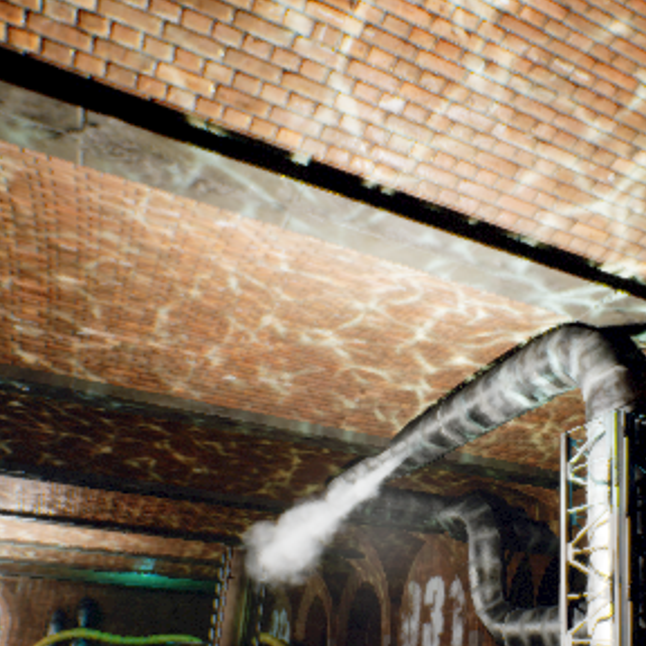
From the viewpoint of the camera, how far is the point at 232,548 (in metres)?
20.7

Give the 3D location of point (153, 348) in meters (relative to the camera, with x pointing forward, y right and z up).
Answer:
(8.46, -1.76, -0.36)

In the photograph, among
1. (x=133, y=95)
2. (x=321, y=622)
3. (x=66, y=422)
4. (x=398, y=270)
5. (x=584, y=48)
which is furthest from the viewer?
(x=321, y=622)

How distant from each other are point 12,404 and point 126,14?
27.3 feet

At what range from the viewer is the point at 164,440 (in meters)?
12.2

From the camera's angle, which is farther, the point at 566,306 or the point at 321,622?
the point at 321,622

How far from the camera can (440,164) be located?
15.7 feet

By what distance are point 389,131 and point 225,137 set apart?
0.99m

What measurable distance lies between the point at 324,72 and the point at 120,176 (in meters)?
1.52

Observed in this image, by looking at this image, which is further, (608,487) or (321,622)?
(321,622)

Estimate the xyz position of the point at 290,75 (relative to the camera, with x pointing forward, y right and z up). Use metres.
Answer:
(4.43, -0.13, 1.35)

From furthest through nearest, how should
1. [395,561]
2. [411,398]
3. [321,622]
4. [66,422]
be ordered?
[321,622], [395,561], [66,422], [411,398]

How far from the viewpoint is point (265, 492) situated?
13.8 m

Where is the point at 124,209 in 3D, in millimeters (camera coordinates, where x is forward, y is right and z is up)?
(6090, -1424, 793)

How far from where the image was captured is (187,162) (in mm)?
4839

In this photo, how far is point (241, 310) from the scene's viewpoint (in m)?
7.65

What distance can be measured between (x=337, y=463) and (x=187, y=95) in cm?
880

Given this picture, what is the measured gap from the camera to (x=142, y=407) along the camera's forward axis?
9262 millimetres

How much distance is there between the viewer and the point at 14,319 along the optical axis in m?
8.20

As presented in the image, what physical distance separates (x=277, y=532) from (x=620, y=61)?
1599 centimetres

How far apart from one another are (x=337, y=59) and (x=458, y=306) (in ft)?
9.54

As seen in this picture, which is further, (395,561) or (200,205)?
(395,561)

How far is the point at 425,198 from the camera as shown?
5020 mm
